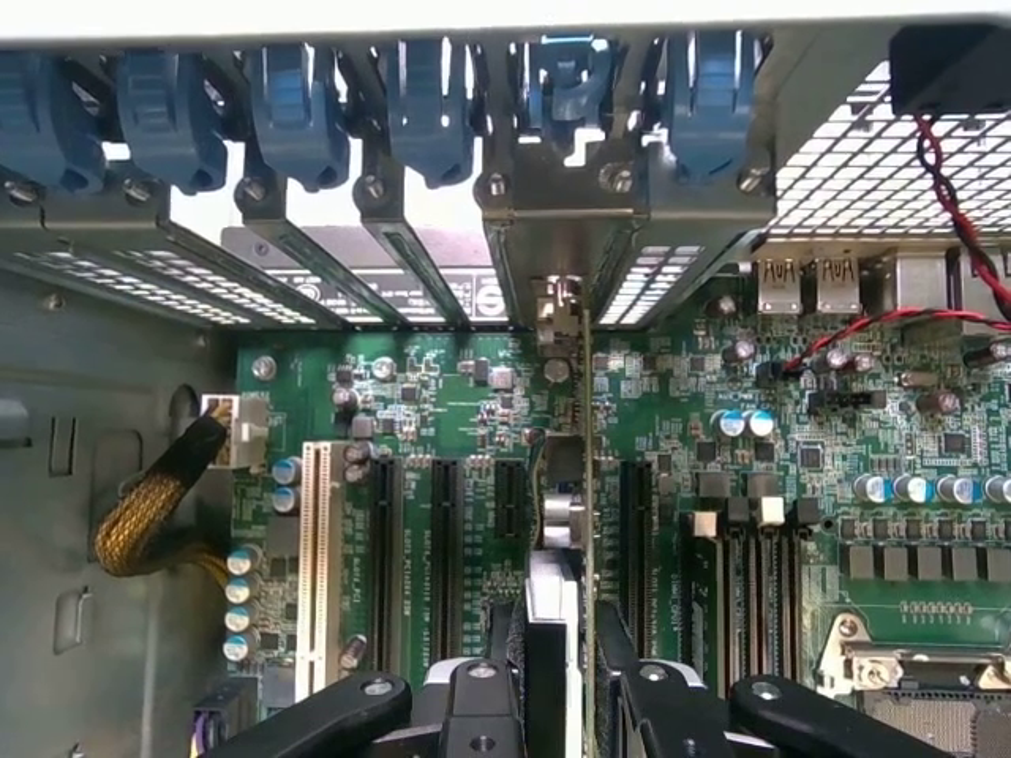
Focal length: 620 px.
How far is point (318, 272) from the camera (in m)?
0.141
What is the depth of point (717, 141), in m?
0.089
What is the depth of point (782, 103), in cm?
9.5
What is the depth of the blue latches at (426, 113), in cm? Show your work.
Physical size: about 1.2 cm
Endpoints: (389, 117), (470, 109)
Size in pixels = sqrt((470 - 389)^2 + (117 - 109)^2) = 81 px
Depth = focal length * physical size / size in pixels = 620 * 1.2 / 81 = 9.2 cm
